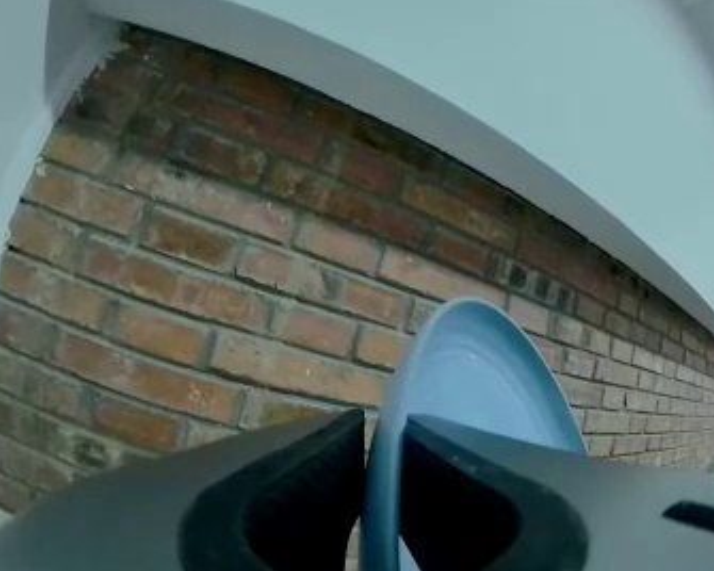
[request] Depth ordering question: point [574, 258] in front of point [501, 82] relative to the camera?
[reply] nope
[request] Let me know the depth of point [587, 86]. [cm] Number only.
[reply] 38.1
[request] Between point [186, 220] and point [587, 86], what's the distance (cm)? Number only.
[reply] 61.4
[request] Which of these two is further from the camera: point [252, 69], point [320, 5]?
[reply] point [252, 69]
[request] Camera-to-point [186, 220] range (cm)? Number only.
[reply] 35.9
[request] How far back from the lens is point [563, 162] (cm)? Number only.
[reply] 36.0
[request] how far apart point [574, 258] and point [563, 162]
[cm] Number only.
[reply] 29.8
